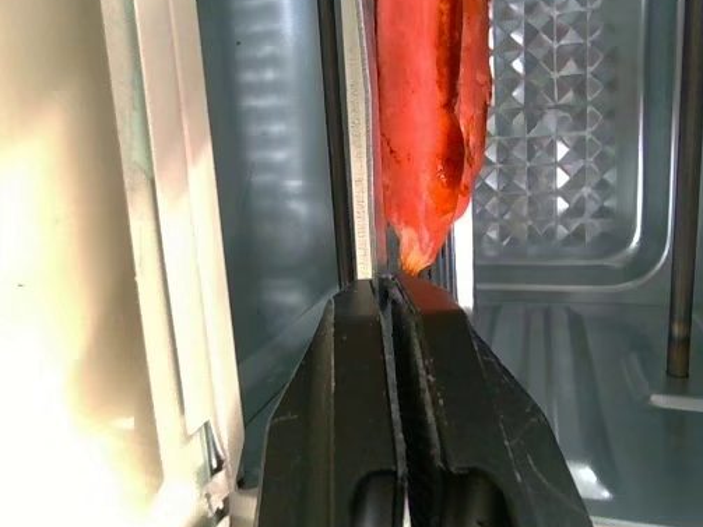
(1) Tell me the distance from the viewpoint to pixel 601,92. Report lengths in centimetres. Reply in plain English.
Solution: The distance between the lens and pixel 601,92 is 32.3 centimetres.
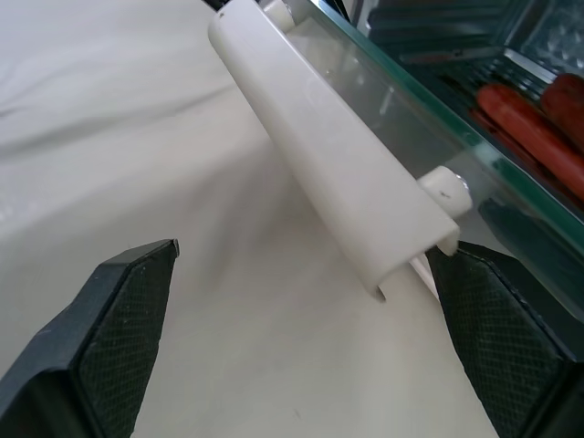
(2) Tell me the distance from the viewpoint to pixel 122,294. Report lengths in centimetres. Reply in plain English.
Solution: The distance between the lens and pixel 122,294 is 6.9 centimetres.
